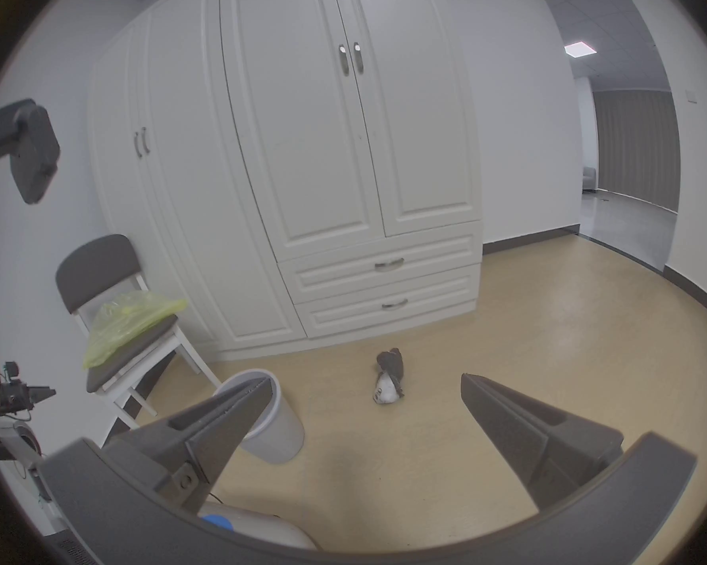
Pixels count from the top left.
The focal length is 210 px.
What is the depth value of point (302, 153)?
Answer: Roughly 55.6 centimetres
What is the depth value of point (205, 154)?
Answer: Roughly 51.6 centimetres
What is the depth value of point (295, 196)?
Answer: Roughly 61.7 centimetres
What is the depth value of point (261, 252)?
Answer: Roughly 69.3 centimetres
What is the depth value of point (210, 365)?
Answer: Roughly 93.4 centimetres
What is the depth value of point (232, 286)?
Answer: Roughly 74.6 centimetres
